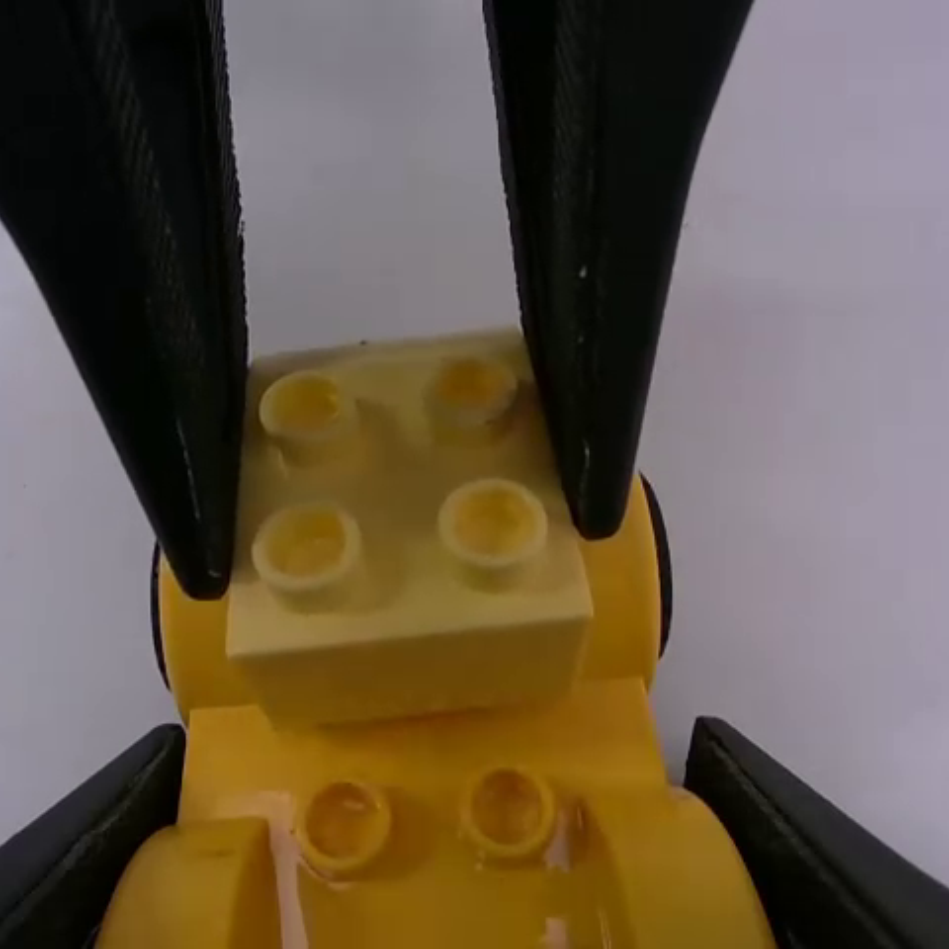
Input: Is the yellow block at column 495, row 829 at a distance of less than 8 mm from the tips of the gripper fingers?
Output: no
